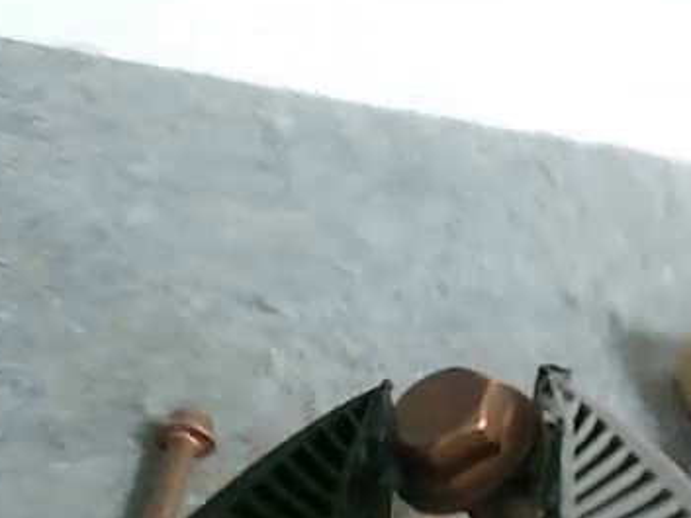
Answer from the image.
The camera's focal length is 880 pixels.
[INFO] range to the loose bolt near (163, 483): 0.280 m
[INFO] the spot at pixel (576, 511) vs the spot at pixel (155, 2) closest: the spot at pixel (576, 511)
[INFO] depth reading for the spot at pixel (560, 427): 0.115 m
